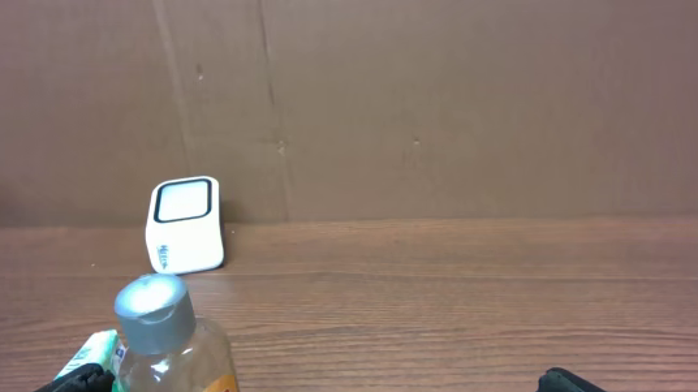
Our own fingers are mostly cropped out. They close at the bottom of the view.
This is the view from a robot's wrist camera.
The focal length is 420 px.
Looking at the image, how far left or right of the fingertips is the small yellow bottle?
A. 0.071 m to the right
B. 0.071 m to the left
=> B
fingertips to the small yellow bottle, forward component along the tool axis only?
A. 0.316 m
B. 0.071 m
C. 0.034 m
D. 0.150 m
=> B
